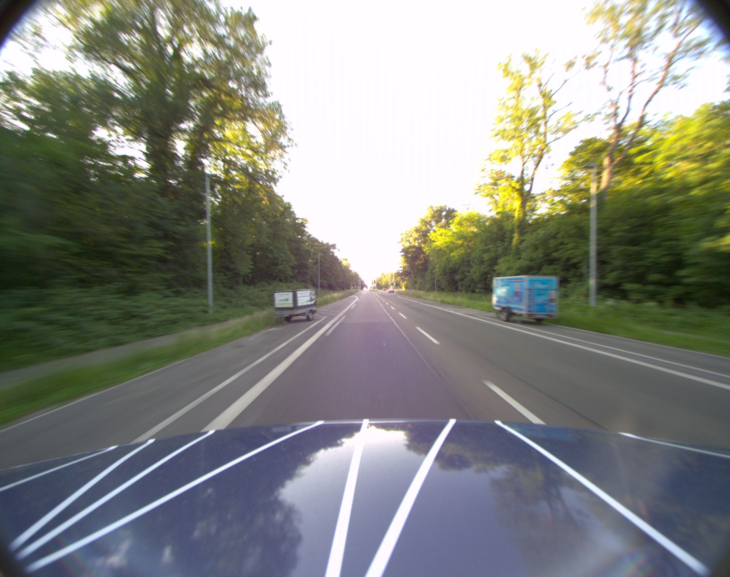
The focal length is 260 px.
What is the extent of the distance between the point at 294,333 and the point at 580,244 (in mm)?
20917

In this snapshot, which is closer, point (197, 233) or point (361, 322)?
point (361, 322)

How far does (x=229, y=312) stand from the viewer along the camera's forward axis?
53.9 ft

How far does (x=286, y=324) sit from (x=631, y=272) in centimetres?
1947

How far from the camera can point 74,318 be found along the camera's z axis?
876 cm

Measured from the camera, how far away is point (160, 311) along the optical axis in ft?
39.0

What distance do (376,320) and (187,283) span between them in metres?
13.5

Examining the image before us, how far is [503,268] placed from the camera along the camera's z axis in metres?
23.8

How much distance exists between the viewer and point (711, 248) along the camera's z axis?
9637mm

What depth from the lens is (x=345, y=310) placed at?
19.7 meters

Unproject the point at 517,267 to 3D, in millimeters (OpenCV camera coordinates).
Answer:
(12676, -1997, 21484)

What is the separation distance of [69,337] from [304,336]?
22.2 feet

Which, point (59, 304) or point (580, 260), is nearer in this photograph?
point (59, 304)

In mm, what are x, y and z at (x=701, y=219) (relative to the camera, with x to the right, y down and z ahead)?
(16835, -3628, 12887)

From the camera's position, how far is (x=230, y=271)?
26703 millimetres

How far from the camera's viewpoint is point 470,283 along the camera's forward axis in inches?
1294

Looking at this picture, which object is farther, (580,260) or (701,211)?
(580,260)

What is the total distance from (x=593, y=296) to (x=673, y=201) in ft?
20.2

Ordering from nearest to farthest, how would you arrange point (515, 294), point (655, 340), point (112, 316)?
point (655, 340), point (112, 316), point (515, 294)

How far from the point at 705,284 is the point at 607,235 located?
4.81 m

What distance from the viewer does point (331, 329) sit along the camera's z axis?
10668mm

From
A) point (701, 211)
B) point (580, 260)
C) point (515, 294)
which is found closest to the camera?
point (515, 294)

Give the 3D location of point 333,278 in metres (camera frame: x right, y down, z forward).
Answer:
(-9.13, -3.70, 71.61)
